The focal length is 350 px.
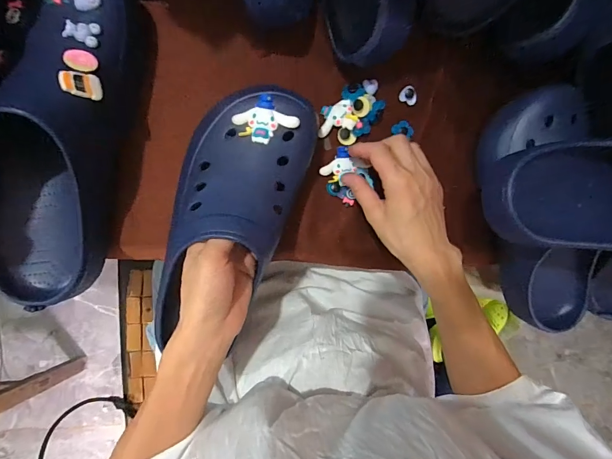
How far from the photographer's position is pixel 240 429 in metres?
0.276

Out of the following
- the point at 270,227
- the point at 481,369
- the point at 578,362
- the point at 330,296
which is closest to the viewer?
the point at 270,227

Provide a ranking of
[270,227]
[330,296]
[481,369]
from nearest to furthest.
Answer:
[270,227], [481,369], [330,296]

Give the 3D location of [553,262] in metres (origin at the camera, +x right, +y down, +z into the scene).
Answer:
(0.281, 0.038, 0.401)

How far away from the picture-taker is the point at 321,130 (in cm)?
38.8

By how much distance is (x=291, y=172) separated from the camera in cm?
33.0

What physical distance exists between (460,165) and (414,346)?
0.823ft

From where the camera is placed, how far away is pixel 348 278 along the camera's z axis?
1.651 ft

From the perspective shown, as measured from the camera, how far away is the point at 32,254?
339 mm

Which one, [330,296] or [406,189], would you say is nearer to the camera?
[406,189]

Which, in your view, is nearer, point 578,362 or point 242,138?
point 242,138

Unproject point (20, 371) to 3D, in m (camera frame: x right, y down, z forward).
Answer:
(-0.780, 0.388, 0.967)

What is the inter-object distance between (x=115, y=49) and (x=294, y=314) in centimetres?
33.0

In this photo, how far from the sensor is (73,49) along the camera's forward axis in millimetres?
285

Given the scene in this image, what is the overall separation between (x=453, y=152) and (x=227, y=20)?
29.9 cm

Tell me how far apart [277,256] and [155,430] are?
0.640 ft

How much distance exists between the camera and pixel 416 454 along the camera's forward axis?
9.74 inches

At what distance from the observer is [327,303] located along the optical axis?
1.577 ft

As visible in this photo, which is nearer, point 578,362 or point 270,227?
point 270,227

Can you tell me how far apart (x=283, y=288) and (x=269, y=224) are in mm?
197

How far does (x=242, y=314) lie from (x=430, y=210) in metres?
0.194

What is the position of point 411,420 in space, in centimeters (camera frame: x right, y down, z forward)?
(8.4, 15.2, 28.1)

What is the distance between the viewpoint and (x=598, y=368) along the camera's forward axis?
4.082ft
